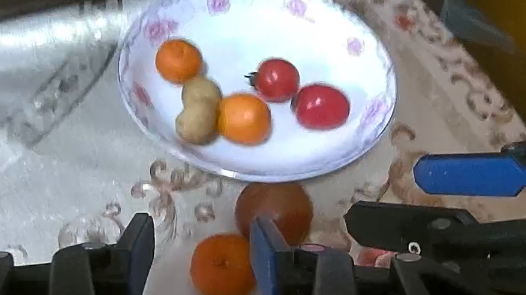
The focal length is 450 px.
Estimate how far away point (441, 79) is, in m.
0.33
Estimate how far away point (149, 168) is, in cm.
27.3
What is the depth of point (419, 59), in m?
0.34
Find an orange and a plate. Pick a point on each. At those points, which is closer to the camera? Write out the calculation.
Orange: pixel (221, 269), depth ≈ 20.7 cm
Plate: pixel (240, 24), depth ≈ 34.2 cm
Depths: 20.7 < 34.2
Closer to the camera: orange
